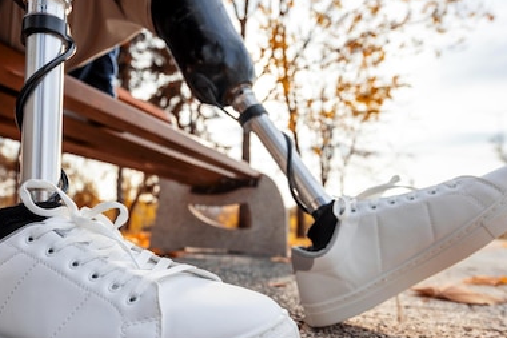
1. Depth reading at the white sneaker located at (107,314), in millimetres? Return JSON.
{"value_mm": 341}
2. Can you tell how far the bench leg located at (211,233) is from the camera, in millimetres? Return JSON.
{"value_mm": 1556}
3. i need the depth for the white shoelace located at (103,239)
(Unit: millimetres) Return JSON.
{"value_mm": 405}
4. Does point (267,199) lie farther from the camera than point (40,251)? Return JSON.
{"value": true}
5. Depth estimate for point (84,31), please. (Unit: millimetres) Return JSON.
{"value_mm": 676}
6. Estimate depth: point (356,209). (Unit: millimetres) Return JSON.
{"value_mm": 555}
7. For the log: distance between the bench leg located at (211,233) and the white shoelace located at (103,239), in millimetres? Return JSON.
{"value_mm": 1157}
